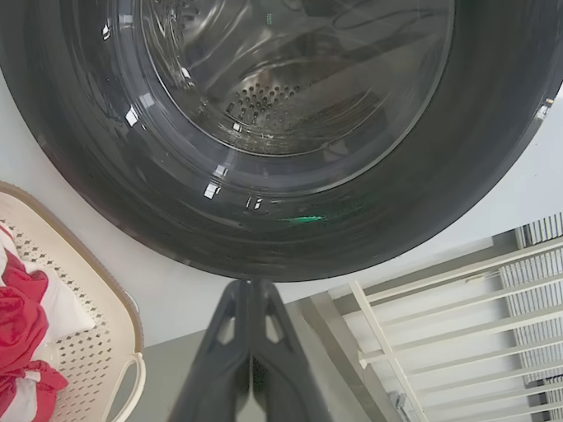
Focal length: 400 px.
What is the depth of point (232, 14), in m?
0.39
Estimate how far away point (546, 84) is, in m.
0.33
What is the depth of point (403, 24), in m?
0.35
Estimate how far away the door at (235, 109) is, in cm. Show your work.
Actual span ~ 47.7 cm
Opposite edges: (20, 109), (546, 109)
Apparent span = 546 - 20 = 526 px
Distance = focal length * actual span / apparent span = 400 * 47.7 / 526 = 36.3 cm
